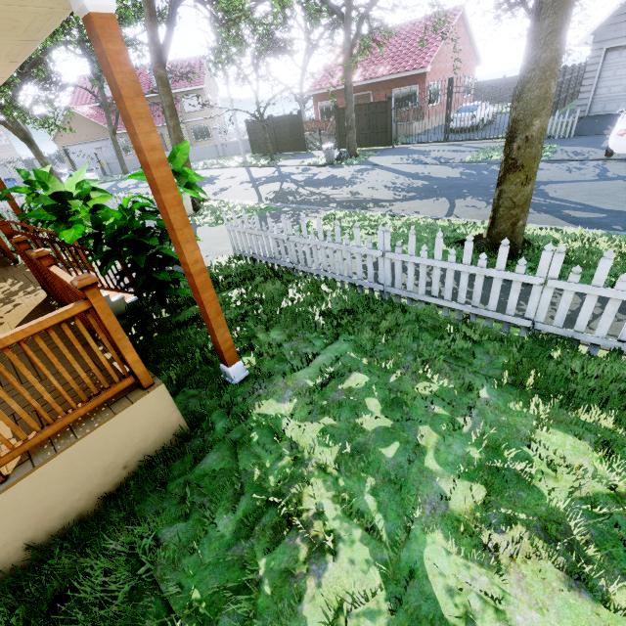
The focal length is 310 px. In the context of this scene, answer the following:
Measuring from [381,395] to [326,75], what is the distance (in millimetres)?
30296

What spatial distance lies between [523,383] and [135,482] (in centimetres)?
380

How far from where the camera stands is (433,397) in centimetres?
324

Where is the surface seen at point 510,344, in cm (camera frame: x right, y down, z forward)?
(241, 39, 383)

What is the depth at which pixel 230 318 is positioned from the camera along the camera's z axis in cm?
496

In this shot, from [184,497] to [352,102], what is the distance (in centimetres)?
1949

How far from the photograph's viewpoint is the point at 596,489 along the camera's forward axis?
92.3 inches

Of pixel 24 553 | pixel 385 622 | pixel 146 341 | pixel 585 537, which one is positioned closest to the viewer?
pixel 385 622

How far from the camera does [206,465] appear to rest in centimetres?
294

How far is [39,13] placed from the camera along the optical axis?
252cm

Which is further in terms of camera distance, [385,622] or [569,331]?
[569,331]

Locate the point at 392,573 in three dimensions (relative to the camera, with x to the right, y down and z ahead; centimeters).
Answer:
(52, 170, 204)

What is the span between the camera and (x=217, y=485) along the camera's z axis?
262 centimetres

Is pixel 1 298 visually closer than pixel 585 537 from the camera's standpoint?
No

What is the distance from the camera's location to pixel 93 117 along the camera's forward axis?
3125cm

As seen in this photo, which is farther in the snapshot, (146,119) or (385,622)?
(146,119)

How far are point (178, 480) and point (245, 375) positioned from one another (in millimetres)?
1345

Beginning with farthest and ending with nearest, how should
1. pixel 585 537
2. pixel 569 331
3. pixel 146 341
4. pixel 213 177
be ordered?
pixel 213 177 → pixel 146 341 → pixel 569 331 → pixel 585 537

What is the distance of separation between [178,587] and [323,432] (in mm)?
1548

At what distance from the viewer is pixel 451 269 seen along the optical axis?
410cm

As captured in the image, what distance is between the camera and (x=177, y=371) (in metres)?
4.08

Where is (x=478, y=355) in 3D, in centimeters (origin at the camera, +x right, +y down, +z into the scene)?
(197, 51, 372)

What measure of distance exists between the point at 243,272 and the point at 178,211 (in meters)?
3.86
